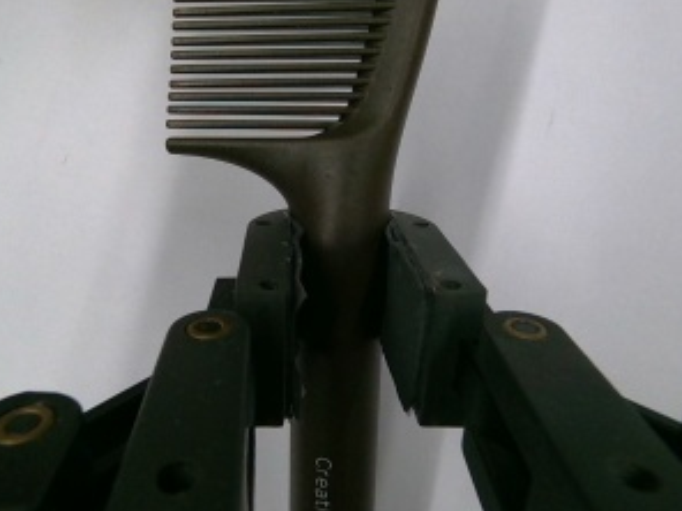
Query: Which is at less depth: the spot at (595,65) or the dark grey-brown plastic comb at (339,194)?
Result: It's the dark grey-brown plastic comb at (339,194).
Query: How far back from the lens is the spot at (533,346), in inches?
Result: 3 inches.
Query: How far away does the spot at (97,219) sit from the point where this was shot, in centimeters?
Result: About 16 centimeters.
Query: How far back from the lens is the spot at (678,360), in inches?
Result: Looks like 5 inches.
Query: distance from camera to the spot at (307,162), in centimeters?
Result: The depth is 9 centimeters.
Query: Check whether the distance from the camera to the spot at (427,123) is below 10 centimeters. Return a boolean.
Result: false
